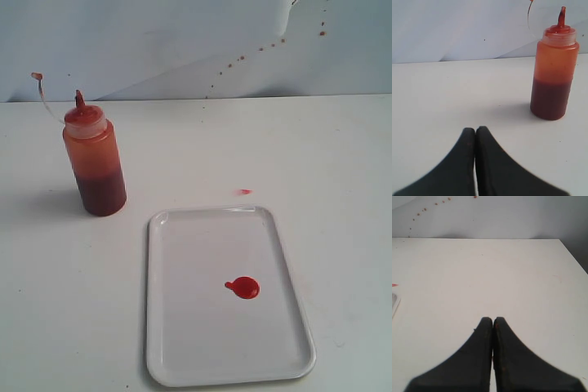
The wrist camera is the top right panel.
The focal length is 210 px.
Prompt: Could you tell me how long the bottle near (x=554, y=69) is in the real world?
Response: 19.9 centimetres

Prompt: To pick up the bottle near (x=554, y=69), how wide is it across?
Response: 7.0 centimetres

Prompt: From the camera, how far is the bottle near (x=554, y=69)?
Response: 38.0 centimetres

